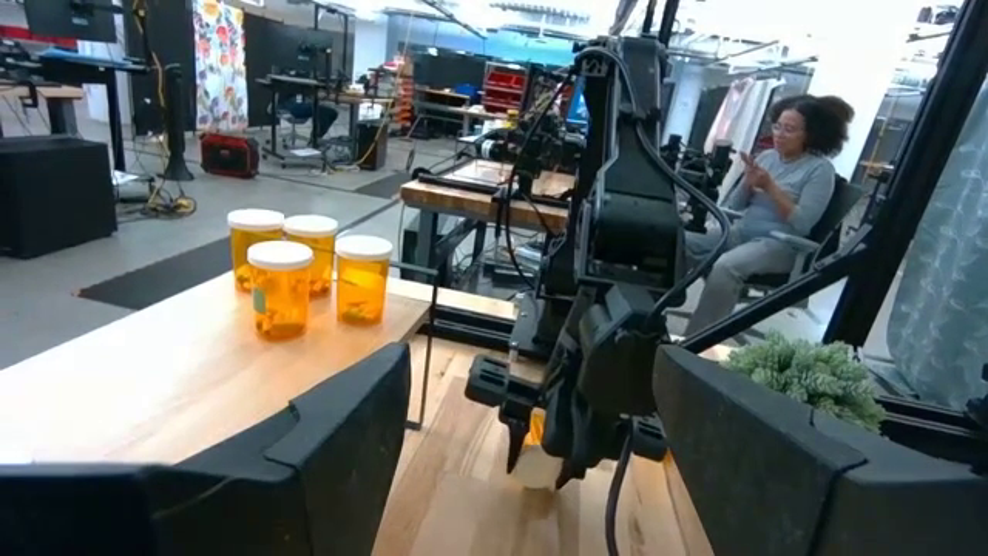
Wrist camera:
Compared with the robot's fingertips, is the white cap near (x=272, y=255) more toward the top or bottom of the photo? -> Top.
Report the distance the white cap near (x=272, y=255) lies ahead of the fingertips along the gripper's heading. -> 24.7 centimetres.
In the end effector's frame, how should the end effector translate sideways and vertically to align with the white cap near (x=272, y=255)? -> Left: 17.3 centimetres, down: 4.9 centimetres.
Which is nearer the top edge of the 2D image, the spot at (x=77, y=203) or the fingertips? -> The spot at (x=77, y=203).
